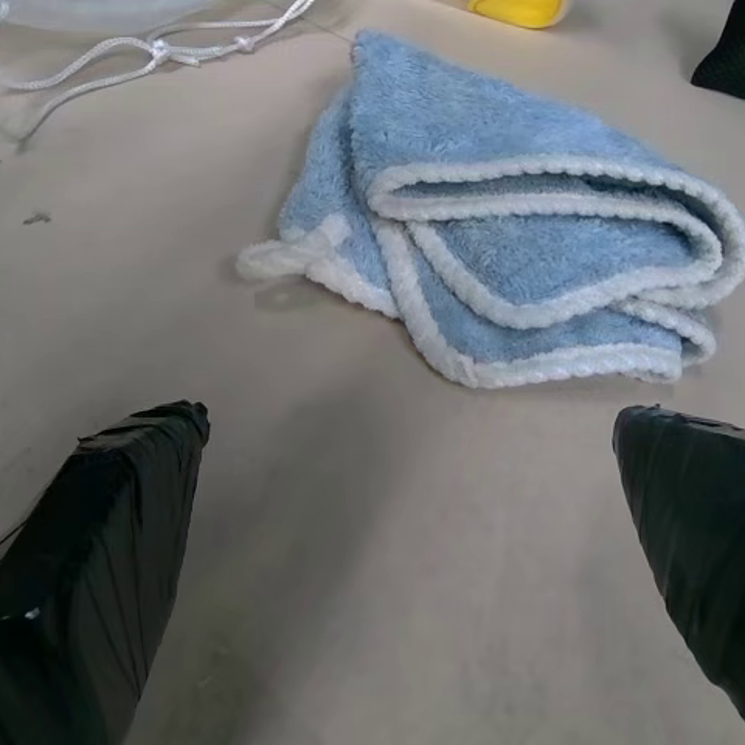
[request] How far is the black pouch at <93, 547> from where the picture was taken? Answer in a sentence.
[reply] Looking through the camera, the black pouch at <93, 547> is about 6.2 centimetres away.
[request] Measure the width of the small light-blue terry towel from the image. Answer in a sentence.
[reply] From the image, the width of the small light-blue terry towel is estimated at 15.8 centimetres.
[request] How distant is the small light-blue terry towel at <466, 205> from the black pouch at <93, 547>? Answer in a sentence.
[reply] The estimated distance from the small light-blue terry towel at <466, 205> to the black pouch at <93, 547> is 17.0 centimetres.
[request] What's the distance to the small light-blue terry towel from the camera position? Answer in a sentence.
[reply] The small light-blue terry towel appears at a camera distance of 20.2 centimetres.
